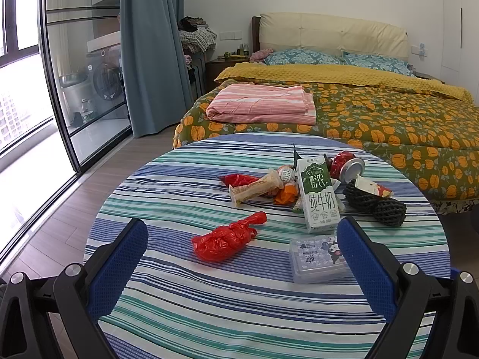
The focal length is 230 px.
### Which image half, left or right, should the arm drop a lid in so it is on the other side from the green-and-white milk carton at (317, 193)?
Left

### Would the green-and-white milk carton at (317, 193) have to move rightward in the picture to reach its centre?
No

